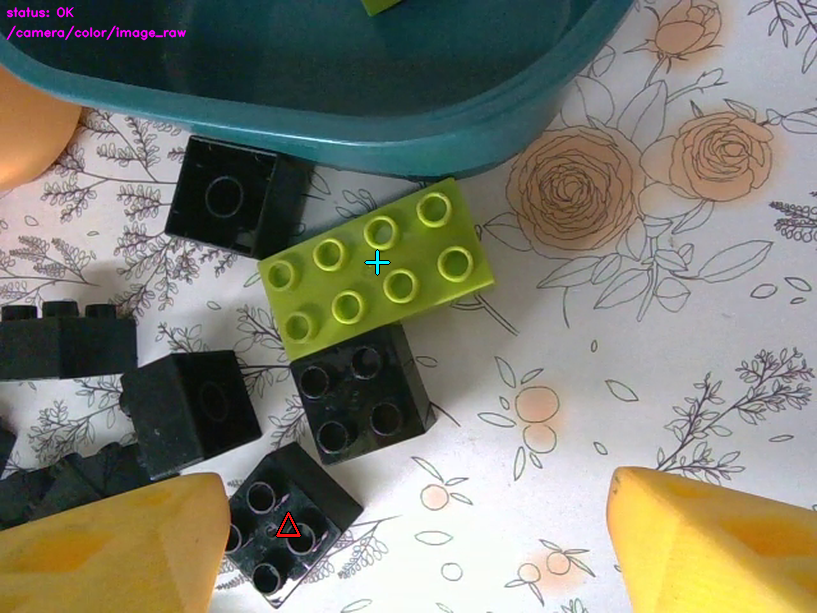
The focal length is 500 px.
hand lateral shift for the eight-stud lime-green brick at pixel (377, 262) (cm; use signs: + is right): -1.1
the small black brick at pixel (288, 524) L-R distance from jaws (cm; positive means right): -3.7
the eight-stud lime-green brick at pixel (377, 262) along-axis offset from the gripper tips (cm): 6.3
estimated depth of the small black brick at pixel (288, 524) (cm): 14.2
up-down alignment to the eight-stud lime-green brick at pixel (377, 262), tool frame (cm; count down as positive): -2.3
